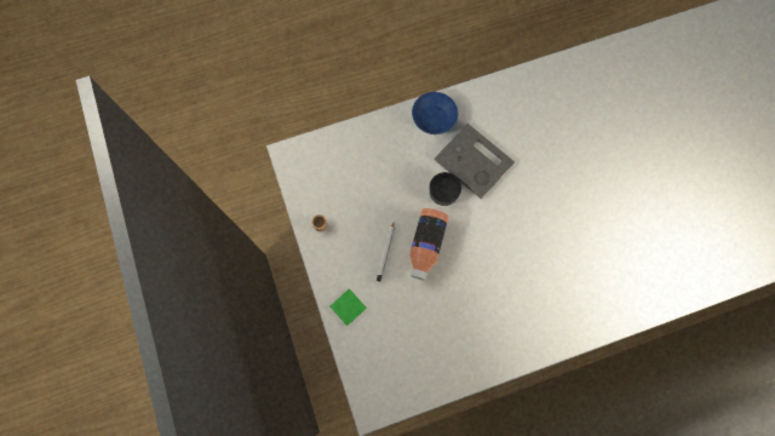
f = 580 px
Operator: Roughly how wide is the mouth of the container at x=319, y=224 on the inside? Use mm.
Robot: about 24 millimeters
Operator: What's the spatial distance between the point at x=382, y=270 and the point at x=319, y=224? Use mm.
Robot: about 162 millimeters
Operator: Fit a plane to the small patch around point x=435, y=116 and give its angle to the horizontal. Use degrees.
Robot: about 0°
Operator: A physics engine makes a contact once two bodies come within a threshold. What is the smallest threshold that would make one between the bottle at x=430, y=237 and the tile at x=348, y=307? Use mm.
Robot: about 107 millimeters
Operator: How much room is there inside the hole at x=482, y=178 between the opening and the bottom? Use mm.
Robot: about 6 millimeters
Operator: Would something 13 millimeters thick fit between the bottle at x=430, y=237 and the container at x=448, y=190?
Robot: yes
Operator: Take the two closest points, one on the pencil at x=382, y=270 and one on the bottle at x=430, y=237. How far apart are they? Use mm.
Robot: about 46 millimeters
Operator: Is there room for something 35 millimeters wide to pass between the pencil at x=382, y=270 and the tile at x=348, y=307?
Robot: yes
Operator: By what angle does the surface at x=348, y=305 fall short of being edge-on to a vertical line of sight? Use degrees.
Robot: about 90°
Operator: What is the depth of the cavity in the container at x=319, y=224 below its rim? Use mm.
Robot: about 25 millimeters
